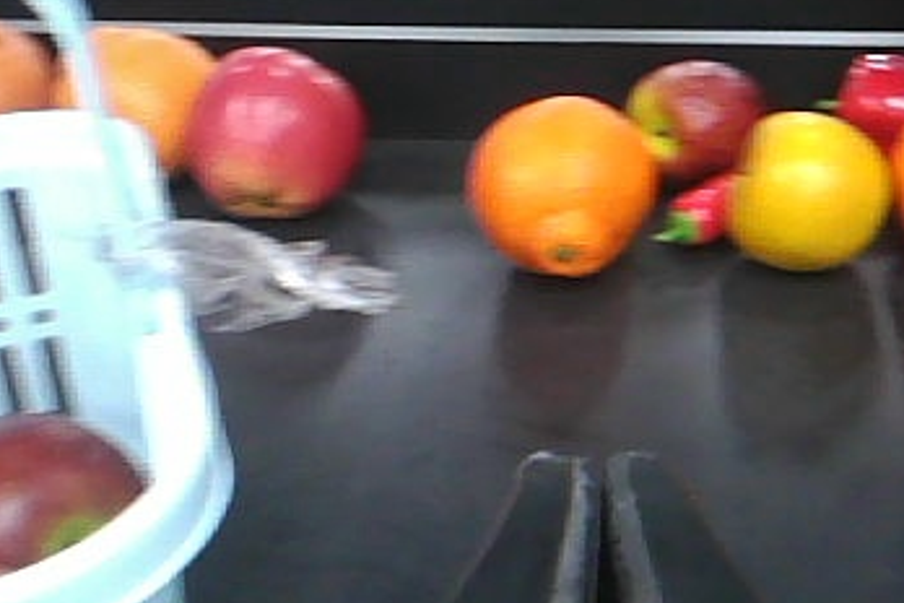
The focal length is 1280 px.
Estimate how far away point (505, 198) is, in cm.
65.1
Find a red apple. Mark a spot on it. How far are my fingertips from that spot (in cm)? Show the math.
Where the fingertips would meet: at (599, 552), depth ≈ 12.0 cm
Red apple: at (274, 141), depth ≈ 70.3 cm
Forward = object depth - fingertip depth = 70.3 - 12.0 = 58.3 cm
Right of the fingertips ≈ -17.7 cm
Down from the fingertips ≈ -7.9 cm
Total distance = √(forward² + right² + down²) = √(58.3² + (-17.7)² + (-7.9)²) = 61.4 cm
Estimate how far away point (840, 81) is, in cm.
79.4
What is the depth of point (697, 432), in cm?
56.2
